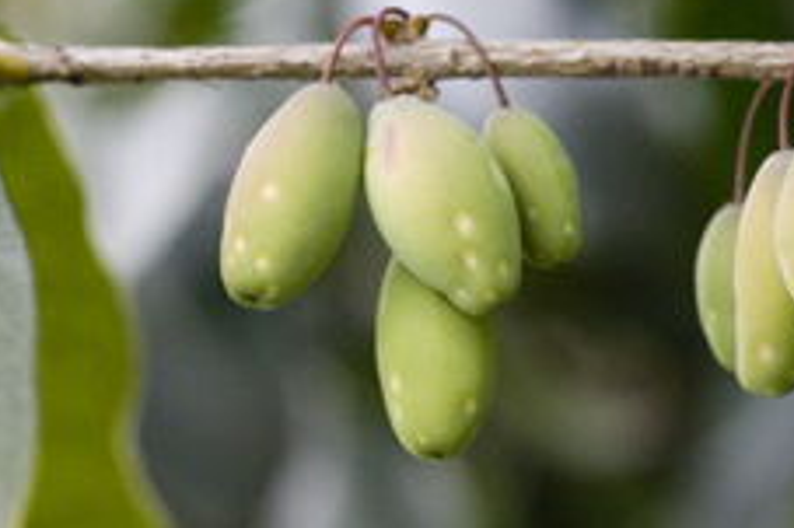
Question: Find the true width of the fruit cluster @ column 417, row 215. In centimeters, please.
Answer: Width-wise, the fruit cluster @ column 417, row 215 comes in at 2.5 cm.

Question: Could you estimate how far the tree branch @ column 526, row 64 is from the camera in centimeters?
Answer: The distance from the camera to the tree branch @ column 526, row 64 is 22.8 cm.

Question: How far does the green fruit @ column 767, row 298 extend at its longest in centimeters?
Answer: The physical length of the green fruit @ column 767, row 298 comes to roughly 1.5 cm.

Question: distance the green fruit @ column 767, row 298 and the tree branch @ column 526, row 64
In centimeters, please.
Answer: Going straight from the green fruit @ column 767, row 298 to the tree branch @ column 526, row 64 covers 2.4 cm.

